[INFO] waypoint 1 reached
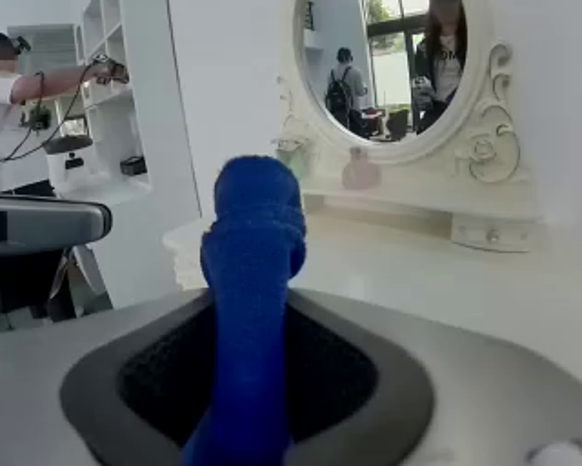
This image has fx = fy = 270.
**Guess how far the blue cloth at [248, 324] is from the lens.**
The depth is 3.4 inches.

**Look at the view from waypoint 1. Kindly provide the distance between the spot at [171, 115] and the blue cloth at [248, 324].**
It comes to 52.4 inches.

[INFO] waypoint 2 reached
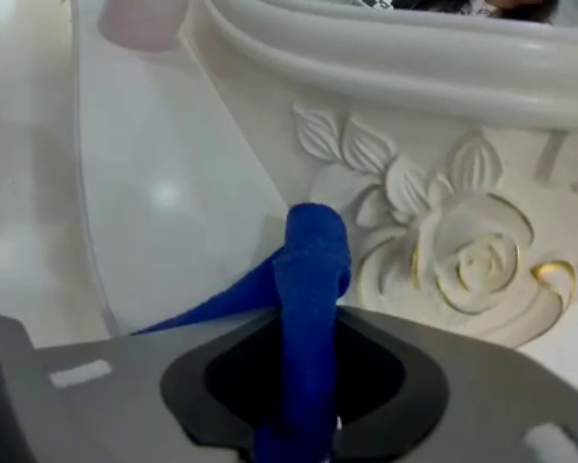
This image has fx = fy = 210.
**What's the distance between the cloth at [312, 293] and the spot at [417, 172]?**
My estimate is 3.1 inches.

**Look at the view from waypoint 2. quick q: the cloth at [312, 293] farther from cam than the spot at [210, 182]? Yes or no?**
No.

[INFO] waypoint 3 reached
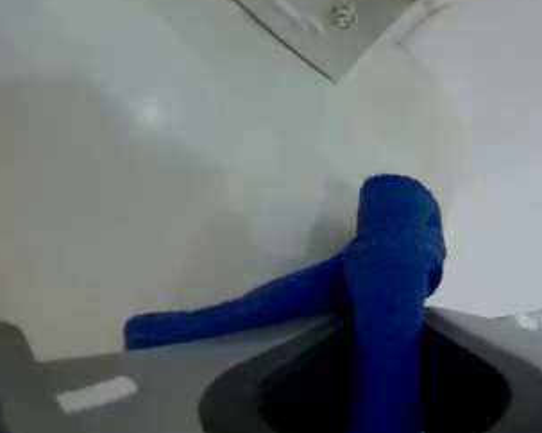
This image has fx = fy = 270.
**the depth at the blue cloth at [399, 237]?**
3.5 inches from the camera.

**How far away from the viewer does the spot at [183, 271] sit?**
Somewhere near 4.1 inches.

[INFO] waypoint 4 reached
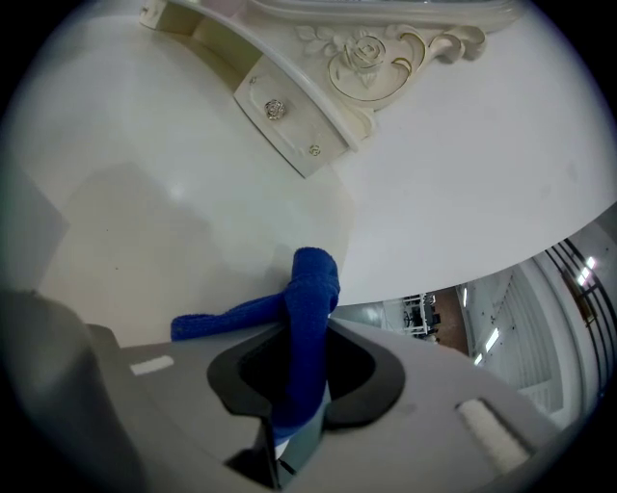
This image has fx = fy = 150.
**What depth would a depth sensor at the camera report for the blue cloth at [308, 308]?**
I'd say 3.5 inches.

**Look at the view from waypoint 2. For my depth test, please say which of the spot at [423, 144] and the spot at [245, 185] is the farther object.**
I think the spot at [245, 185].

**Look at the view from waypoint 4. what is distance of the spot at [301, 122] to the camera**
That's 5.4 inches.

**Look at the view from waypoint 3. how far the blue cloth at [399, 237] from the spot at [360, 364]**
Close to 1.8 inches.

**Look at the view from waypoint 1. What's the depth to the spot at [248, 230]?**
I'd estimate 3.7 inches.

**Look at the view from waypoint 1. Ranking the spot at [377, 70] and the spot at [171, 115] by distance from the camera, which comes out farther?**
The spot at [171, 115], I'd say.

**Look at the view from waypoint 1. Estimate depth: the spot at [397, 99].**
The camera is 24.9 inches from the spot at [397, 99].

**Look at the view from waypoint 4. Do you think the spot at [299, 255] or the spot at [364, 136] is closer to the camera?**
The closer one is the spot at [299, 255].

